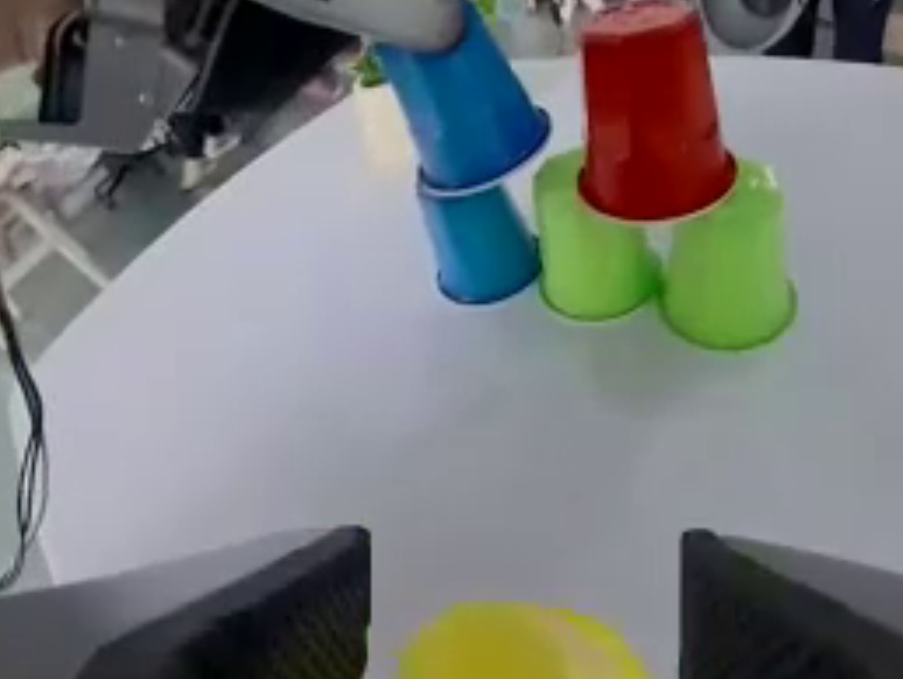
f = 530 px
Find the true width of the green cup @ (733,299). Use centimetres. about 5.3cm
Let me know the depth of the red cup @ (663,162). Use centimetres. about 19.6cm
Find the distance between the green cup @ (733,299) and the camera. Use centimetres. about 24.6cm
